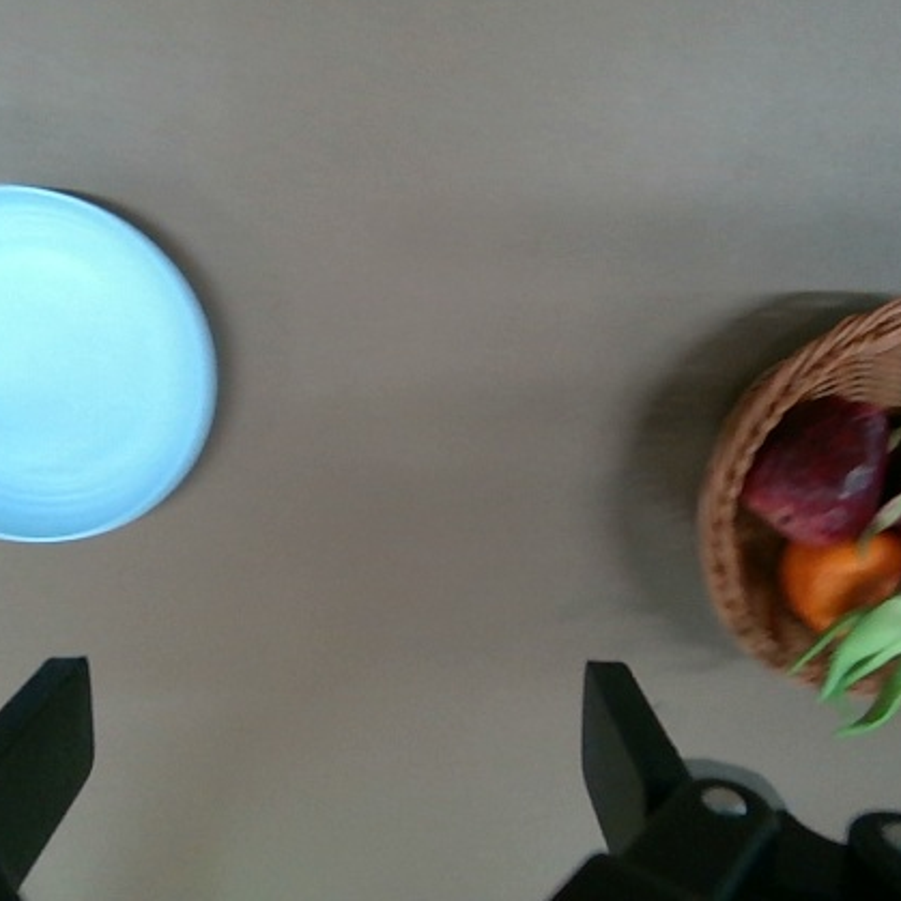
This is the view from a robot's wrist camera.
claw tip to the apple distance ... 36.8 cm
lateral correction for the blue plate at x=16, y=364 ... left
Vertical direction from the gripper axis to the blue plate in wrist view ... up
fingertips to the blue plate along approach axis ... 30.6 cm
